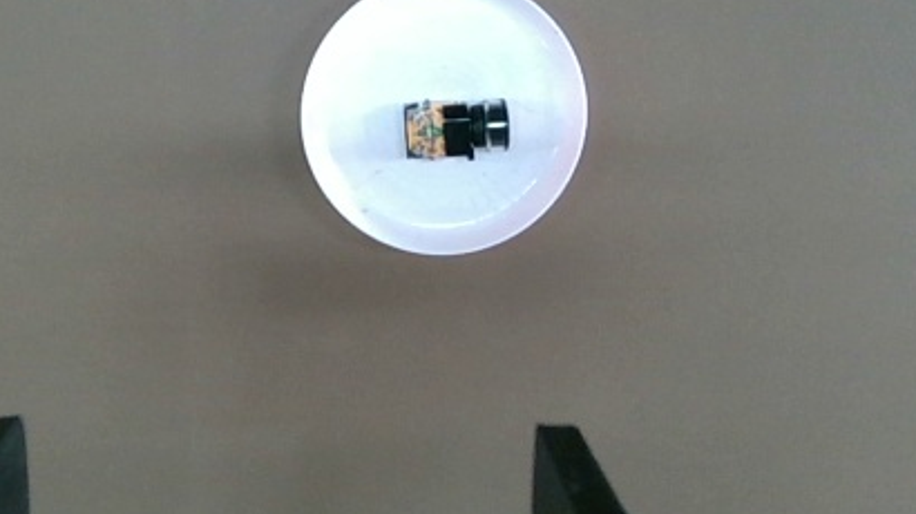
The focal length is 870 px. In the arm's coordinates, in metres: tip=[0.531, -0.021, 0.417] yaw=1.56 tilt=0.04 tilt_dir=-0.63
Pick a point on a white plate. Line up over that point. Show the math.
White plate: pixel (432, 36)
Spot straight below the gripper: (335, 130)
Error right in the image ≈ 0.064 m
Error up in the image ≈ 0.061 m
Image right, in the arm's axes = (cos(yaw), sin(yaw)) = (cos(1.56), sin(1.56)) = (0.011, 1.000)
Image up, in the arm's axes = (-sin(yaw), cos(yaw)) = (-1.000, 0.011)
Move = error right × image right + error up × image up = 0.064 × (0.011, 1.000) + 0.061 × (-1.000, 0.011) = (-0.060, 0.065) m
Goal = tip + move = (0.531, -0.021) + (-0.060, 0.065) = (0.471, 0.044) m
Distance to move = √((-0.060)² + 0.065²) = 0.088 m
Lined up to begin with (within 0.02 m)? 0.088 ≥ 0.02, so no
